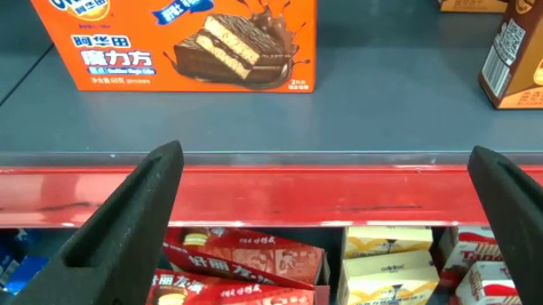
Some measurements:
Of the surface at (277,202) and the surface at (167,38), the camera is closer to the surface at (277,202).
Seen from the camera, the surface at (132,160) lies at a depth of ten inches.
Of the surface at (173,21) and the surface at (254,274), the lower depth value goes to the surface at (173,21).
The distance from the surface at (285,289) to the surface at (277,202) is twelve inches.
Going straight from the surface at (132,160) to the surface at (485,190) covers nine inches.
The surface at (485,190) lies at roughly four inches from the camera.
From the lens, the surface at (285,289) is about twenty inches away.
The Euclidean distance from the surface at (167,38) to the surface at (254,274) measures fourteen inches.
